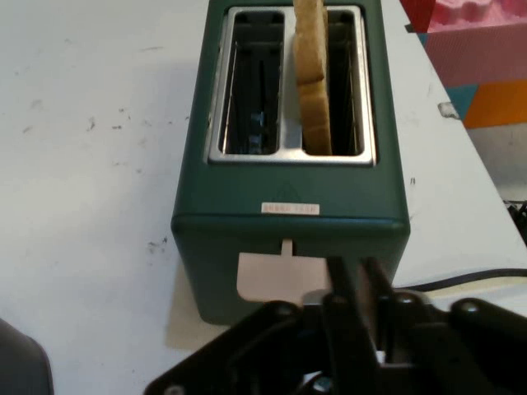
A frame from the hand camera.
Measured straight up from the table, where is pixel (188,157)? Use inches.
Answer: Its height is 6.1 in.
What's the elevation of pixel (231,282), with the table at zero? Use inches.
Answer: It's 3.5 in up.
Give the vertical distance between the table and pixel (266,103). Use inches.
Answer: Its height is 3.0 in.
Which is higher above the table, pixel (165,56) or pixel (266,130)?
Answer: Pixel (266,130) is higher.
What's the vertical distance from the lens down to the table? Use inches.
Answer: It's 14.9 in up.
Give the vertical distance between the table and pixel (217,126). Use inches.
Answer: Its height is 6.2 in.
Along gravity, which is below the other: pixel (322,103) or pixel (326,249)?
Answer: Pixel (326,249) is lower.
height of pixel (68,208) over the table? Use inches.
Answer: Its height is 0.0 in.
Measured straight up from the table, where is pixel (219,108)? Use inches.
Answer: Its height is 6.2 in.
